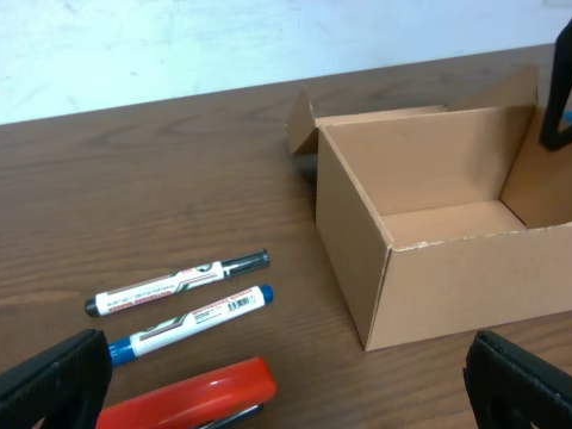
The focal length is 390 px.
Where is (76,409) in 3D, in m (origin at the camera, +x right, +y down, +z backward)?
(-0.045, 0.042, -0.083)

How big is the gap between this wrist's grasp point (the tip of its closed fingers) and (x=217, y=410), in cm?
13.5

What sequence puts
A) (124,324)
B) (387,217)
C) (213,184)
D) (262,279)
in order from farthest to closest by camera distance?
(213,184), (387,217), (262,279), (124,324)

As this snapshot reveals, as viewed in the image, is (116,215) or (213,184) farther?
(213,184)

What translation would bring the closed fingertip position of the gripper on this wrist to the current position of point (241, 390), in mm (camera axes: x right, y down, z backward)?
(-23, 62, -115)

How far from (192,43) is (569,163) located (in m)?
0.471

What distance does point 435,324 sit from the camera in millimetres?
254

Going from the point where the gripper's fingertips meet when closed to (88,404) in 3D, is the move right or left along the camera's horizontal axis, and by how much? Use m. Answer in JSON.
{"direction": "left", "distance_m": 0.043}

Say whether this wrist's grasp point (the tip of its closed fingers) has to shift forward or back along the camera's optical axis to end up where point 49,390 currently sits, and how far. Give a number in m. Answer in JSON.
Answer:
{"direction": "back", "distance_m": 0.023}

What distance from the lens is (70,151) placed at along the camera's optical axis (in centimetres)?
46.4

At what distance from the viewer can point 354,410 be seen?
23.0cm

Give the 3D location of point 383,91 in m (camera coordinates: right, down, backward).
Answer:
(0.149, -0.189, -0.592)

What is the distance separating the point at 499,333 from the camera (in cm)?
26.9

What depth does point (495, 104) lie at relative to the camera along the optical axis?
0.350m

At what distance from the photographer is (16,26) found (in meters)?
0.462

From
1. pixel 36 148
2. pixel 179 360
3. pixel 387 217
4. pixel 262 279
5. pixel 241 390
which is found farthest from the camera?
pixel 36 148

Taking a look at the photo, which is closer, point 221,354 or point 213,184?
point 221,354

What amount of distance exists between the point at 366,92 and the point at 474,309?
16.50 inches

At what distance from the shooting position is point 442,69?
660 millimetres

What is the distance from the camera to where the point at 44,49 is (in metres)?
0.486

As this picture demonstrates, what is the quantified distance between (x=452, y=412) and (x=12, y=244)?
14.68 inches

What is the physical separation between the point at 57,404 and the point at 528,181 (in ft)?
1.252

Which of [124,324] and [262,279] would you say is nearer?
[124,324]

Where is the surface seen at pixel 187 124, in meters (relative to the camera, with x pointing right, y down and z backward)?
(-0.130, -0.119, -0.512)

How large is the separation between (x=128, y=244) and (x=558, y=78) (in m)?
0.353

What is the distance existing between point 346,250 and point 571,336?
167 millimetres

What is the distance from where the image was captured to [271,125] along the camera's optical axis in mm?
507
